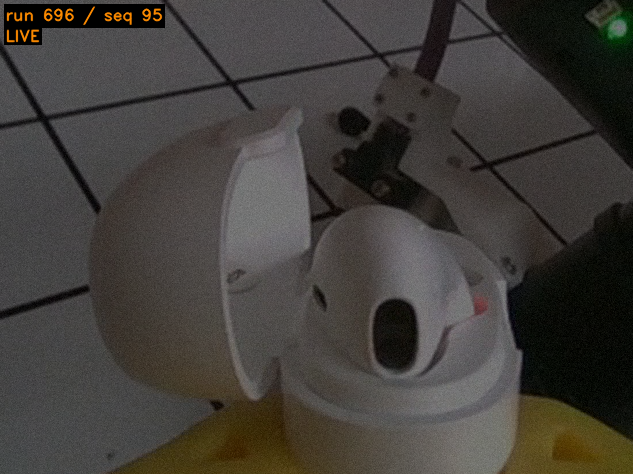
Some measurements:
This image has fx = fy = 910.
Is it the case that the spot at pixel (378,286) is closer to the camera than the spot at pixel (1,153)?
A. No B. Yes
B
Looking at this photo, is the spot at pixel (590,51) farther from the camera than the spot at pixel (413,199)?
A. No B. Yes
A
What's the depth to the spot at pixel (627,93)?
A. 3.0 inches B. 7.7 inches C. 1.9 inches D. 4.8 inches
B
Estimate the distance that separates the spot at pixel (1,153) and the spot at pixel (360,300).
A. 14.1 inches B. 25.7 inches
A
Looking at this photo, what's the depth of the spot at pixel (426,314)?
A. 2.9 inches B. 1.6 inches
A
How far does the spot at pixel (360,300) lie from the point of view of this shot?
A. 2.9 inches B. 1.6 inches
A
